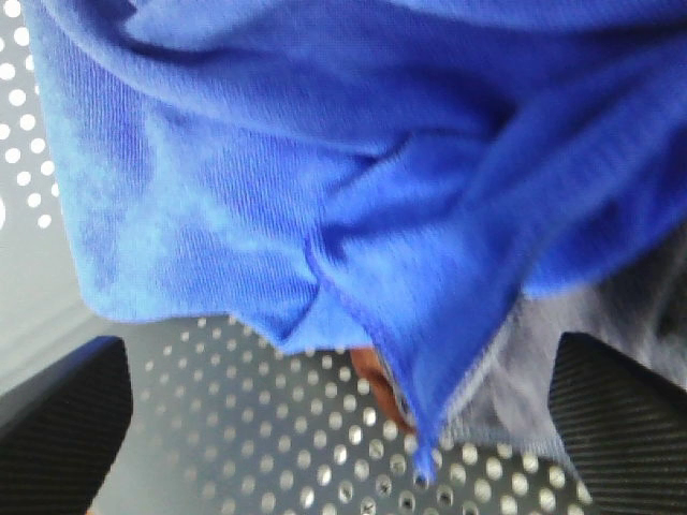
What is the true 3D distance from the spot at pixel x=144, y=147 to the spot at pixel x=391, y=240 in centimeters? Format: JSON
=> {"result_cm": 10.6}
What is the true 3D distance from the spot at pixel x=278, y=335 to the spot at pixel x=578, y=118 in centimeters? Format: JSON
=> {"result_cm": 13.9}
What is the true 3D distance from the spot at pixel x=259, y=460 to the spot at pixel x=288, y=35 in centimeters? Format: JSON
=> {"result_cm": 15.7}
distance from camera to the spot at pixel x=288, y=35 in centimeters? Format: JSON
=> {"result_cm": 15.2}
